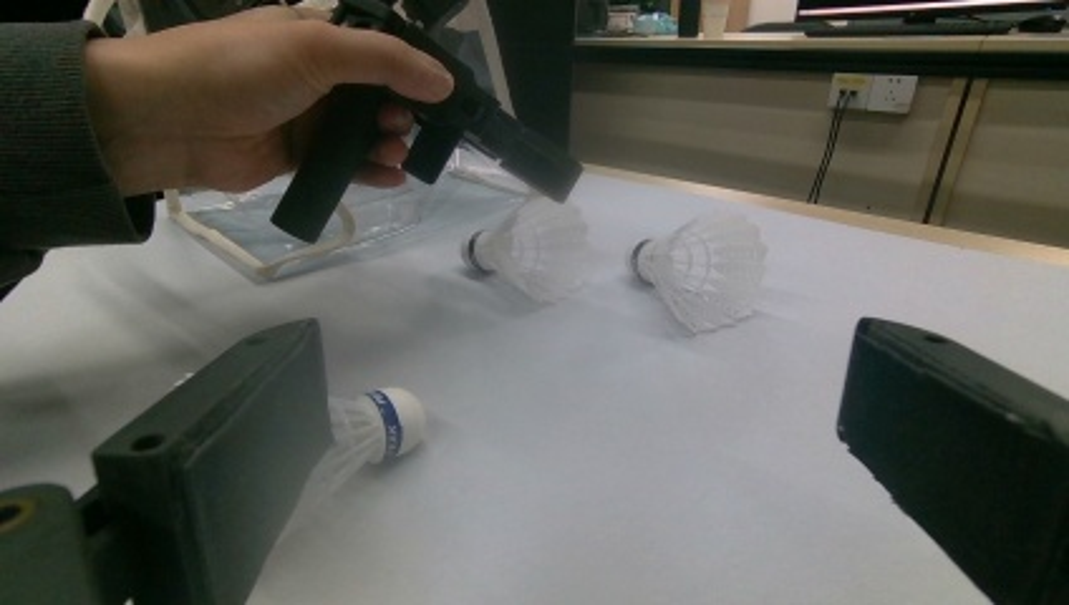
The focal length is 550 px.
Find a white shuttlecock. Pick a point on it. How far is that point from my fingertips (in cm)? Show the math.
Where the fingertips would meet: pixel (577, 343), depth ~ 11.2 cm
White shuttlecock: pixel (702, 263), depth ~ 29.6 cm
Forward = object depth - fingertip depth = 29.6 - 11.2 = 18.4 cm
Right of the fingertips ~ 8.3 cm
Down from the fingertips ~ -3.0 cm
Straight-line distance = sqrt(forward**2 + right**2 + down**2) = sqrt(18.4**2 + 8.3**2 + (-3.0)**2) = 20.4 cm
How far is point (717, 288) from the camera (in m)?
0.301
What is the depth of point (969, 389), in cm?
7.0
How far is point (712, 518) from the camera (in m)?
0.179
